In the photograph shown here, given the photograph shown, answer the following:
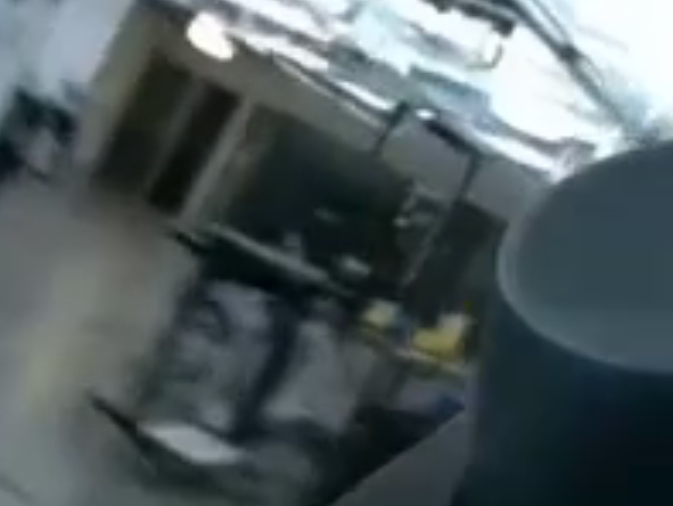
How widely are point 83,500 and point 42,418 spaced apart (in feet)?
2.044

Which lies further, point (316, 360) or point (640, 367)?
point (316, 360)

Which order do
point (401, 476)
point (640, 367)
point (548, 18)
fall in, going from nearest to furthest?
1. point (640, 367)
2. point (401, 476)
3. point (548, 18)

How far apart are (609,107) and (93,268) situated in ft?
8.140

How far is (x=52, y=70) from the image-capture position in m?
5.314

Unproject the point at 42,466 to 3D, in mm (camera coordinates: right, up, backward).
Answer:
(-1001, -763, -4326)

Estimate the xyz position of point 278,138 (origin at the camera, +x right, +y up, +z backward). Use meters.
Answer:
(-0.239, 0.526, -5.356)

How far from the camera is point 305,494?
5262 millimetres

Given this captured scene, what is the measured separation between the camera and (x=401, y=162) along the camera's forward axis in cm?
533.0

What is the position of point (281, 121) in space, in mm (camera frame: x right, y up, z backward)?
(-224, 605, -5358)

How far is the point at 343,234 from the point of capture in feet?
17.568

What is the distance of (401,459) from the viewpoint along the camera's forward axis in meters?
0.095

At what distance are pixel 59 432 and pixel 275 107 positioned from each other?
1.699 metres

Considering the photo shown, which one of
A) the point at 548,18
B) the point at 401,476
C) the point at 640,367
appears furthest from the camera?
the point at 548,18

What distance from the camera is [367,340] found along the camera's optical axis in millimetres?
5506

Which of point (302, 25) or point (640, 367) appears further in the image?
point (302, 25)

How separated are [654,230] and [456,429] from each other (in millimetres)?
30

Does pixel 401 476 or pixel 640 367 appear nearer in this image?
pixel 640 367

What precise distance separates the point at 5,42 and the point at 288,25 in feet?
3.816

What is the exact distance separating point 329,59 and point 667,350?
5364 millimetres

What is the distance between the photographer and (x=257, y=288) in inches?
214.11

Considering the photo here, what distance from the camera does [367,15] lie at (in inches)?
210.00

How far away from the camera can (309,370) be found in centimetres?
554.2
